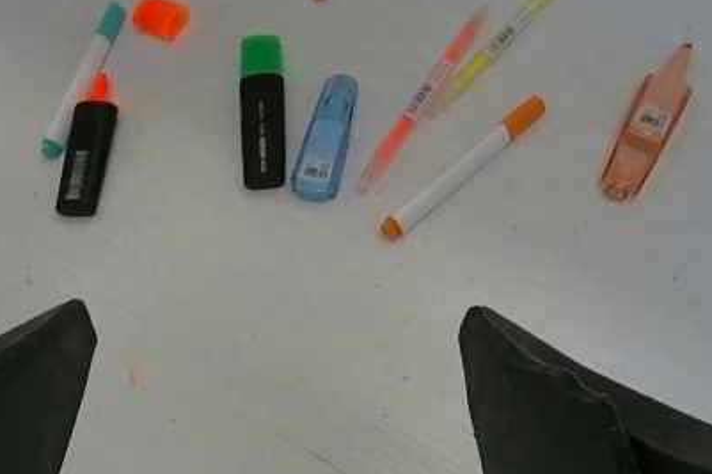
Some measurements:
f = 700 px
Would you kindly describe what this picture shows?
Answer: Several colourful pens, markers and highlighters, along with translucent blue and peach stationery items, lie on a scuffed white surface, with two dark gripper fingers at the bottom edges.
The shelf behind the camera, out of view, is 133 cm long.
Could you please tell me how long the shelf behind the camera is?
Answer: 133 cm
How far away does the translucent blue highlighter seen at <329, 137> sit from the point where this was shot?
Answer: Approximately 400 mm
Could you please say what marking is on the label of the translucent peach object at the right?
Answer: A dark barcode
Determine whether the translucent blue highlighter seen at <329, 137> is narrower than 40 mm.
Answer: Yes
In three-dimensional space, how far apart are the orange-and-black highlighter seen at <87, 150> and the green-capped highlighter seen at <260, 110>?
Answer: Approximately 106 mm
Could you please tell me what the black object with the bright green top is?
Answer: It looks like a highlighter with its cap on.
